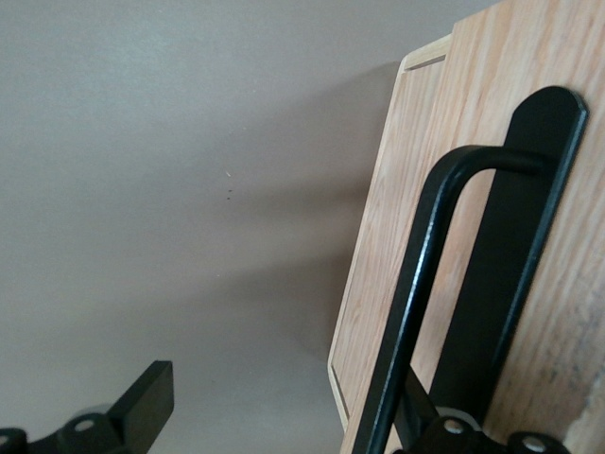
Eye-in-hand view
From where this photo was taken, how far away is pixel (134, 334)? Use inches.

15.1 in

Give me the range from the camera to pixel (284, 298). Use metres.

0.399 m

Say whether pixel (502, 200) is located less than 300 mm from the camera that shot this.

yes

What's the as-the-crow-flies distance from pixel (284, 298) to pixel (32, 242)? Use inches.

9.7 in

